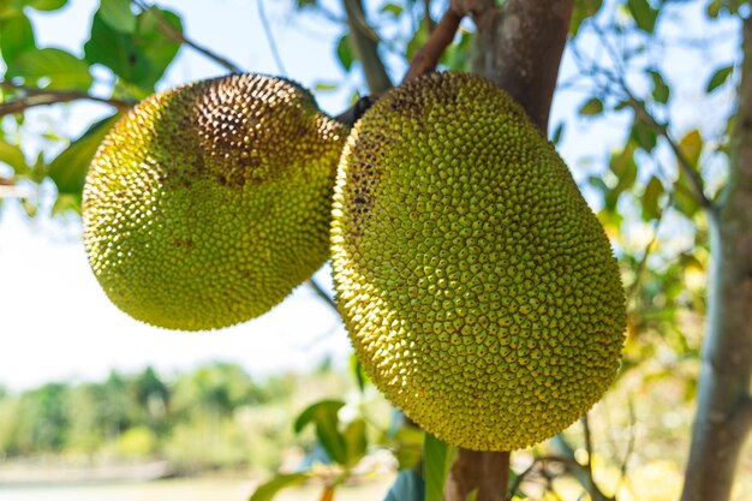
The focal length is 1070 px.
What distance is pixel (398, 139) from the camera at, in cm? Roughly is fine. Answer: 102 cm
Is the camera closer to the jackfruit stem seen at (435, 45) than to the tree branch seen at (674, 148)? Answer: Yes
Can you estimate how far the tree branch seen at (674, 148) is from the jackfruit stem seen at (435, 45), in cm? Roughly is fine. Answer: 36 cm
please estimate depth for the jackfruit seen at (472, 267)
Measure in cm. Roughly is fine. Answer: 93 cm
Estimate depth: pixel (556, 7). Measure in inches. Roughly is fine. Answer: 43 in
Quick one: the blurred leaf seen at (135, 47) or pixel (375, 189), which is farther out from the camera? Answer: The blurred leaf seen at (135, 47)
